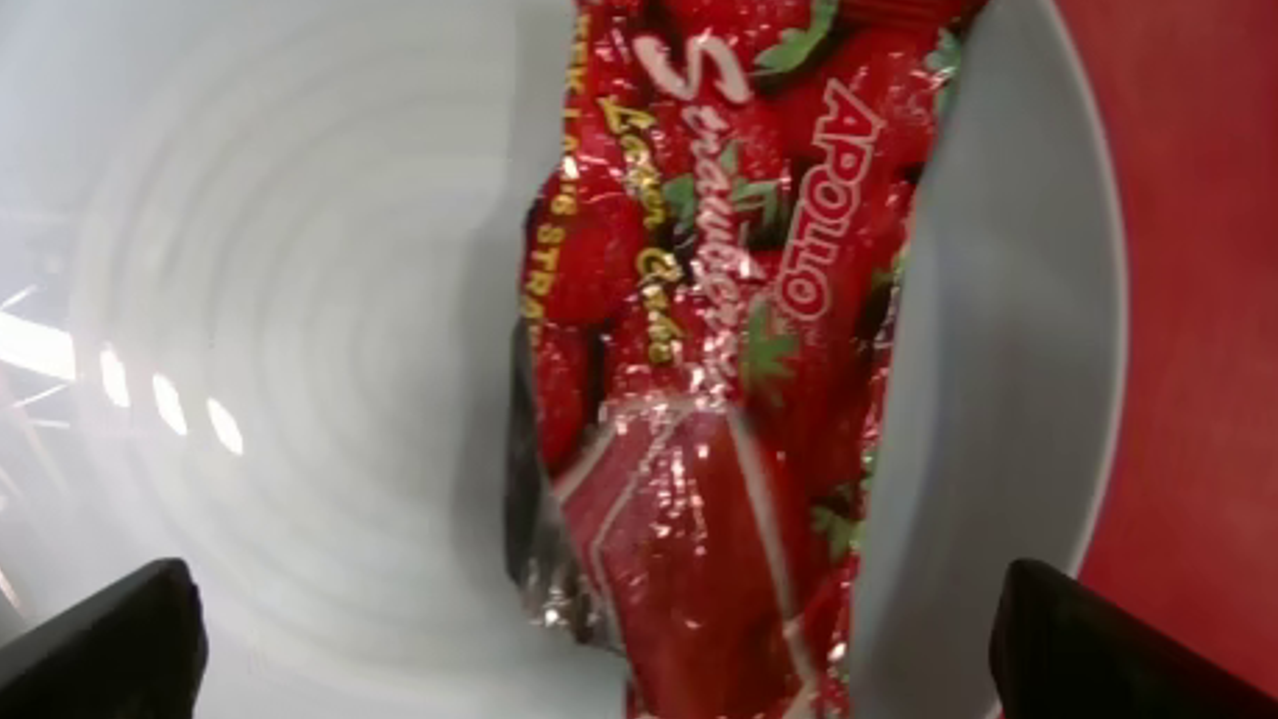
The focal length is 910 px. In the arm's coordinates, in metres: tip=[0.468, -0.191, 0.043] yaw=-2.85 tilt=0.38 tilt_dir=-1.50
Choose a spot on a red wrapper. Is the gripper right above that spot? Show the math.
Red wrapper: at (730, 372)
Going straight down, the gripper lands at: (582, 525)
Gap right in the picture ≈ 0.020 m
Gap up in the picture ≈ 0.020 m
Picture right, in the arm's axes = (cos(yaw), sin(yaw)) = (cos(-2.85), sin(-2.85)) = (-0.958, -0.287)
Picture up, in the arm's axes = (-sin(yaw), cos(yaw)) = (0.287, -0.958)
Move = gap right * picture right + gap up * picture up = 0.020 * (-0.958, -0.287) + 0.020 * (0.287, -0.958) = (-0.013, -0.025) m
New position = tip + move = (0.468, -0.191) + (-0.013, -0.025) = (0.455, -0.216) m
Distance to move = sqrt((-0.013)^2 + (-0.025)^2) = 0.028 m
Lined up (within 0.02 m)? 0.028 >= 0.02, so no
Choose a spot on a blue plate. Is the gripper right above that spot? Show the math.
Blue plate: at (218, 202)
Going straight down, the gripper lands at: (582, 525)
Gap right in the picture ≈ -0.052 m
Gap up in the picture ≈ 0.043 m
Picture right, in the arm's axes = (cos(yaw), sin(yaw)) = (cos(-2.85), sin(-2.85)) = (-0.958, -0.287)
Picture up, in the arm's axes = (-sin(yaw), cos(yaw)) = (0.287, -0.958)
Move = gap right * picture right + gap up * picture up = -0.052 * (-0.958, -0.287) + 0.043 * (0.287, -0.958) = (0.062, -0.026) m
New position = tip + move = (0.468, -0.191) + (0.062, -0.026) = (0.530, -0.217) m
Distance to move = sqrt(0.062^2 + (-0.026)^2) = 0.067 m
Lined up (within 0.02 m)? 0.067 >= 0.02, so no
